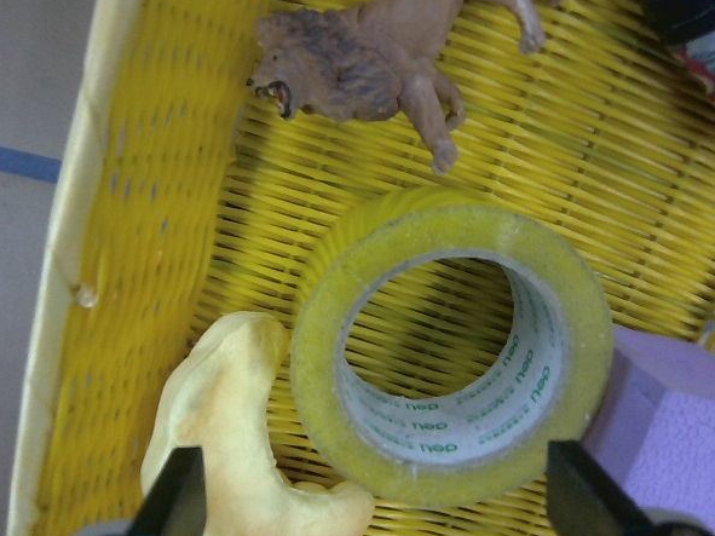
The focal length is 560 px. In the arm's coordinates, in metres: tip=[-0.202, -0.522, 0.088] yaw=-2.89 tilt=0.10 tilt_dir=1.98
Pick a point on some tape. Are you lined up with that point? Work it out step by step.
Tape: pixel (468, 445)
Spot straight below the gripper: (360, 378)
Gap right in the picture ≈ 0.040 m
Gap up in the picture ≈ -0.024 m
Picture right, in the arm's axes = (cos(yaw), sin(yaw)) = (cos(-2.89), sin(-2.89)) = (-0.969, -0.249)
Picture up, in the arm's axes = (-sin(yaw), cos(yaw)) = (0.249, -0.969)
Move = gap right × picture right + gap up × picture up = 0.040 × (-0.969, -0.249) + (-0.024) × (0.249, -0.969) = (-0.045, 0.013) m
New position = tip + move = (-0.202, -0.522) + (-0.045, 0.013) = (-0.247, -0.509) m
Distance to move = √((-0.045)² + 0.013²) = 0.047 m
Lined up (within 0.02 m)? 0.047 ≥ 0.02, so no
